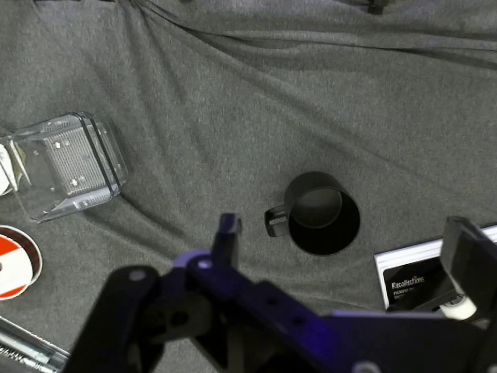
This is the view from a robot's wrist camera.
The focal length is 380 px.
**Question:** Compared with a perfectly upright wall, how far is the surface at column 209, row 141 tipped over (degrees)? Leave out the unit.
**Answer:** 90

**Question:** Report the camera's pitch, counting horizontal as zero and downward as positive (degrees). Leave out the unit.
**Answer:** 75

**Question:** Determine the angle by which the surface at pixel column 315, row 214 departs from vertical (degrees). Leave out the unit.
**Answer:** 79

